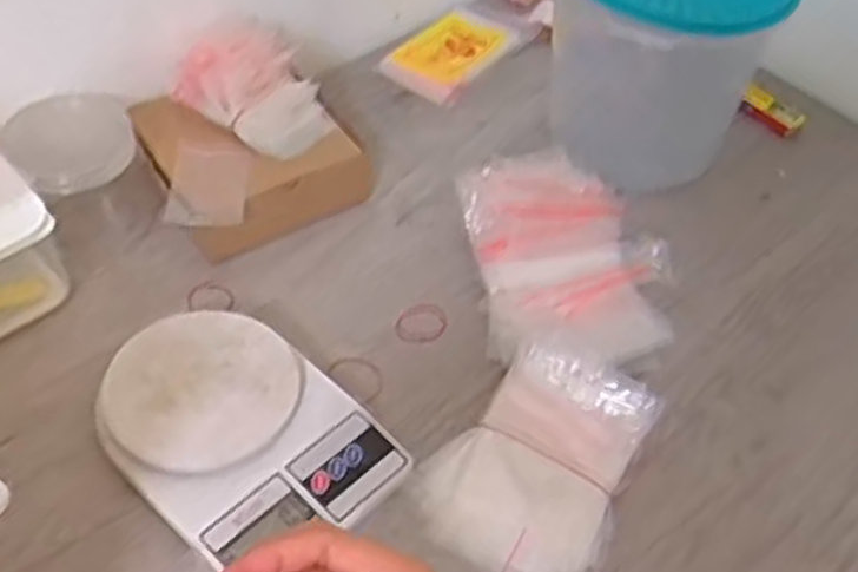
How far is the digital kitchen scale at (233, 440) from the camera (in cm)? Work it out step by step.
Endpoints: (147, 325), (348, 526)
Actual size ~ 19.8 cm
Apparent size = sqrt((348 - 147)**2 + (526 - 325)**2) = 284 px
Focal length ~ 930 px
Distance from the camera = focal length * actual size / apparent size = 930 * 19.8 / 284 = 64.8 cm
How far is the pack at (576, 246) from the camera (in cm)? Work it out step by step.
Endpoints: (472, 253), (664, 253)
Actual size ~ 15.9 cm
Apparent size = 664 - 472 = 192 px
Distance from the camera = focal length * actual size / apparent size = 930 * 15.9 / 192 = 77.0 cm
